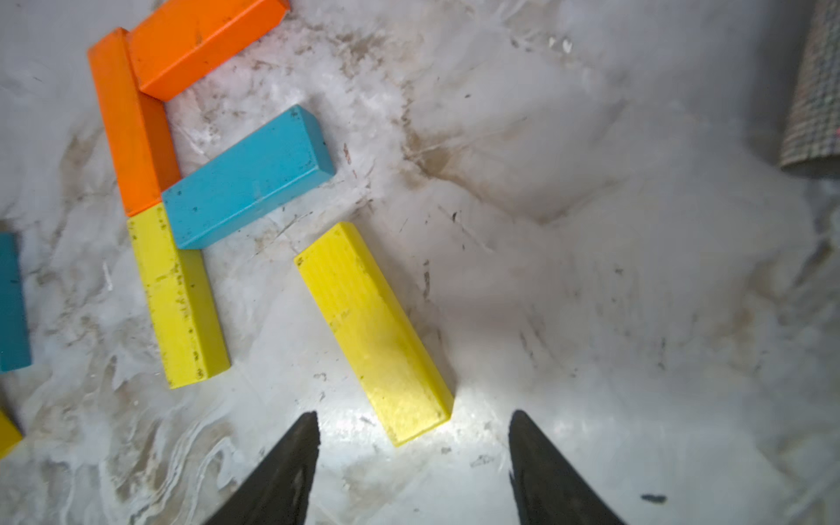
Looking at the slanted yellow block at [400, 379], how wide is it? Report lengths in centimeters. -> 3.1 cm.
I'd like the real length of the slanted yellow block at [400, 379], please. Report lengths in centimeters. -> 8.8 cm.
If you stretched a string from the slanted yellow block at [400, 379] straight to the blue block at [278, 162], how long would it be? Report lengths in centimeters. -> 10.4 cm.
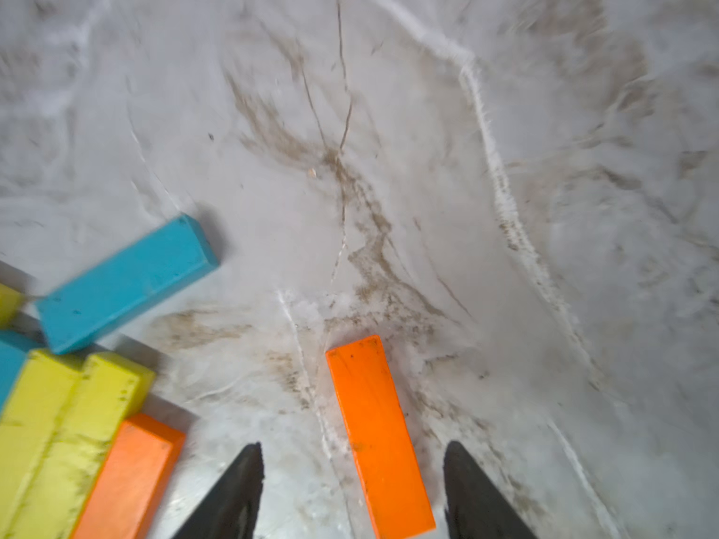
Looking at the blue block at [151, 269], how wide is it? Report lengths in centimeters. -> 3.2 cm.
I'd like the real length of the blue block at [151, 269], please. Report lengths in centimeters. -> 9.7 cm.
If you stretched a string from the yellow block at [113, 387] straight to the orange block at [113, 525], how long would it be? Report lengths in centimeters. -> 6.2 cm.
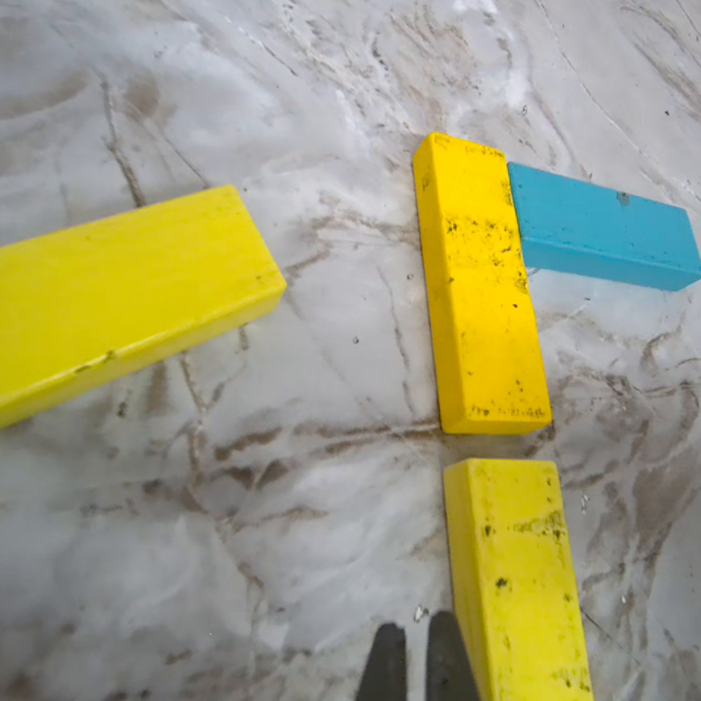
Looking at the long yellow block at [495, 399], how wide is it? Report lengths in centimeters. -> 3.2 cm.
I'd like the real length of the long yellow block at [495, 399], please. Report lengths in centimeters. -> 9.0 cm.
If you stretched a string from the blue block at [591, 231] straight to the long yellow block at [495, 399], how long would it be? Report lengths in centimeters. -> 7.9 cm.
